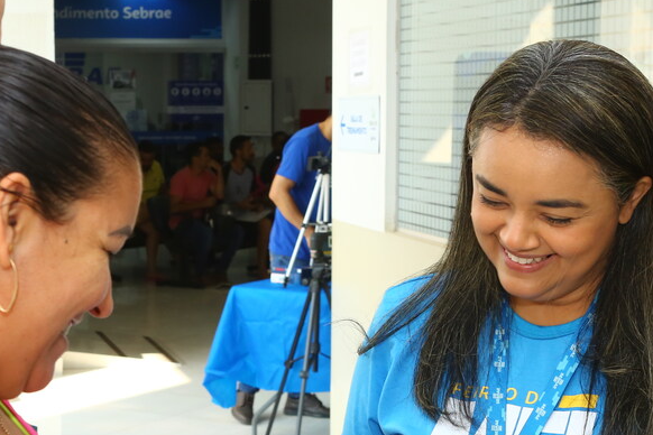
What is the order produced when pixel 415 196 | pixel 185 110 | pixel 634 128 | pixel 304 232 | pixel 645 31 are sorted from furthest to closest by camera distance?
1. pixel 185 110
2. pixel 304 232
3. pixel 415 196
4. pixel 645 31
5. pixel 634 128

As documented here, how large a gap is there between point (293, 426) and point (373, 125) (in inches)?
92.4

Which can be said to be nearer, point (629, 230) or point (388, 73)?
point (629, 230)

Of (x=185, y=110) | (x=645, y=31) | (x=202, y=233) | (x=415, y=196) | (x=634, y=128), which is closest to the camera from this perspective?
(x=634, y=128)

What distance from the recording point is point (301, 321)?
577cm

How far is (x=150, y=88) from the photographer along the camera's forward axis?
51.4 ft

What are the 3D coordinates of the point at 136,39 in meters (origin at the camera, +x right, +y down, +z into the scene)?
(-2.25, -2.10, 14.61)

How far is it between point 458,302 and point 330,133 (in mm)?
4865

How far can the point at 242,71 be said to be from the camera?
1592 cm

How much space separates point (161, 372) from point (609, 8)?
519cm

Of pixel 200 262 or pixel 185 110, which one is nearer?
pixel 200 262

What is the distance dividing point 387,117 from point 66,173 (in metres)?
3.89

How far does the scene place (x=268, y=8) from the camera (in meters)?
15.6

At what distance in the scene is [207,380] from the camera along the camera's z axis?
6.20 meters

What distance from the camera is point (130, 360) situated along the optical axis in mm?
8328

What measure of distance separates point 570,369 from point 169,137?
47.8ft

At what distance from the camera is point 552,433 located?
4.60 feet

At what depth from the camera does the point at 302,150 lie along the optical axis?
21.1 ft

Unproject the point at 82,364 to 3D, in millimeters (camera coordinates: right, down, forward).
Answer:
(-1650, 995, 8172)

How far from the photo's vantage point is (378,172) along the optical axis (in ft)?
15.8

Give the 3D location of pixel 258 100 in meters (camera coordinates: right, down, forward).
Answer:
(-0.88, -1.51, 16.02)

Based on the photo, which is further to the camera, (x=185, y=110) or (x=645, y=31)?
(x=185, y=110)

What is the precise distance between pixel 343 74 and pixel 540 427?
386 cm
